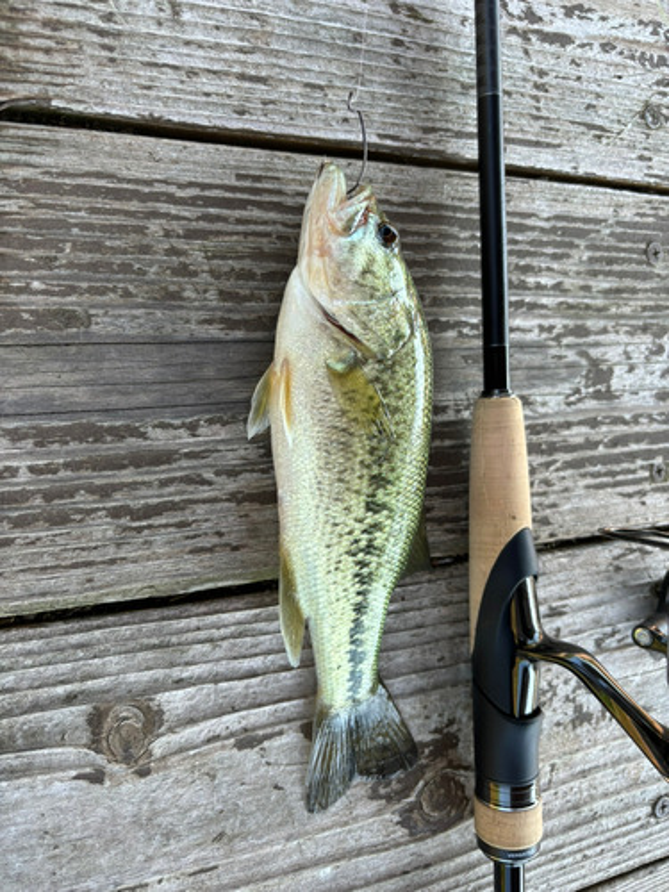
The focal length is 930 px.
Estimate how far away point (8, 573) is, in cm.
35.9
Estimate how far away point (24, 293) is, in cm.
35.7
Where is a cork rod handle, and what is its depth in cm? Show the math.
Position in the image: (495, 489)
Opposite edges: (471, 648), (505, 396)
Span in the image = √((505 − 471)² + (648 − 396)²) = 254 px
Actual span ≈ 10.4 cm
Depth = focal length × actual span / span in the image = 930 × 10.4 / 254 = 38.1 cm
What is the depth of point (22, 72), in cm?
35.7
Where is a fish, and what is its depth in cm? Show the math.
Position in the image: (345, 473)
Opposite edges: (339, 168), (345, 789)
Span in the image = √((345 − 339)² + (789 − 168)²) = 621 px
Actual span ≈ 24.3 cm
Depth = focal length × actual span / span in the image = 930 × 24.3 / 621 = 36.4 cm
